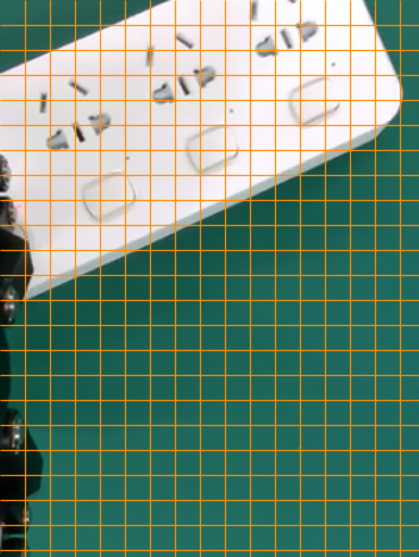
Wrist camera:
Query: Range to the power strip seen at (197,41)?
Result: 29 centimeters.
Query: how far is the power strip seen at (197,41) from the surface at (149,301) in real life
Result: 10 centimeters.
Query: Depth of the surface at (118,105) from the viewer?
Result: 28 centimeters.
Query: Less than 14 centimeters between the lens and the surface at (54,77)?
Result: No.
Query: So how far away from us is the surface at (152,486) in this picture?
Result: 30 centimeters.
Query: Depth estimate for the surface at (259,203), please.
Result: 31 centimeters.
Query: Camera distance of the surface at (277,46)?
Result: 29 centimeters.
